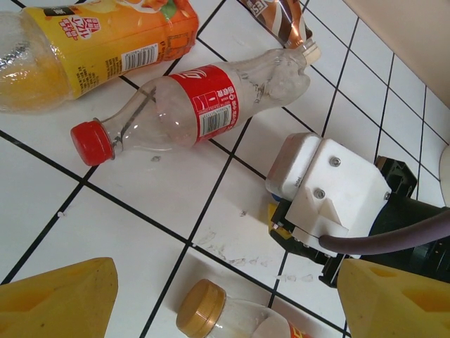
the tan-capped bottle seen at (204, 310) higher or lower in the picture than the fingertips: lower
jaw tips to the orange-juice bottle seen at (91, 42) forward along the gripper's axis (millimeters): 141
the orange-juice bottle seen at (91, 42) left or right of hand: left
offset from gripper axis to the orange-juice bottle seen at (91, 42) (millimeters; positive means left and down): (94, -67)
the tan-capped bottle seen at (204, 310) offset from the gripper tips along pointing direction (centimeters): 6.0
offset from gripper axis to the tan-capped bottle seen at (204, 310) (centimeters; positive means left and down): (1.5, 10.0)
